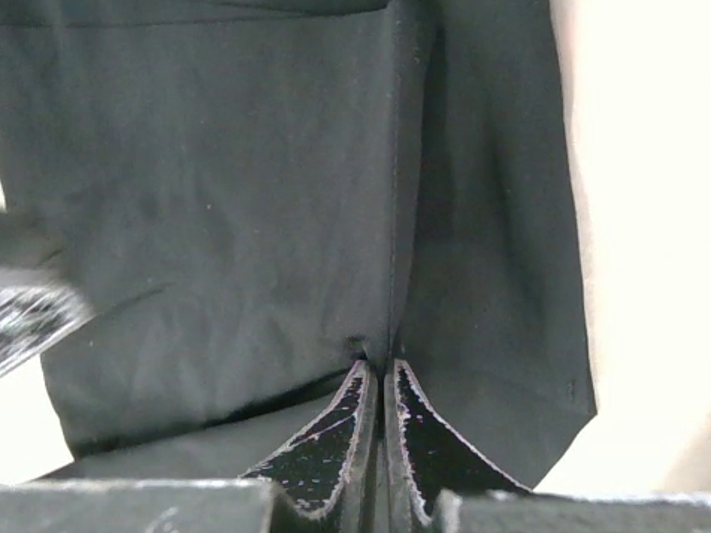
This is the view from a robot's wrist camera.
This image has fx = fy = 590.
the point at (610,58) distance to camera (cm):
12
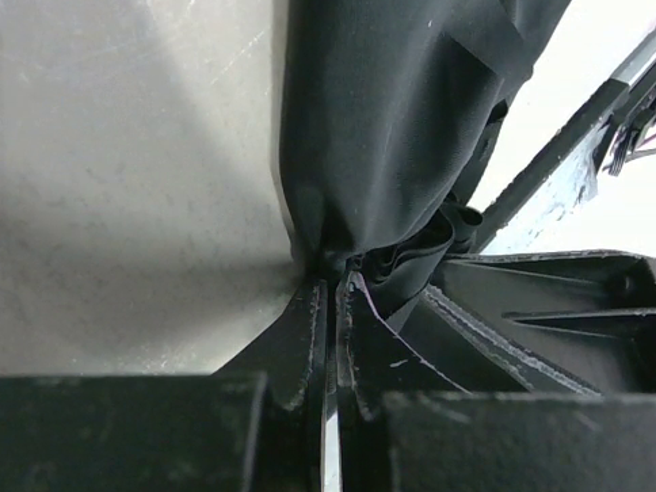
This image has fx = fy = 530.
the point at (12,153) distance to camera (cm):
7
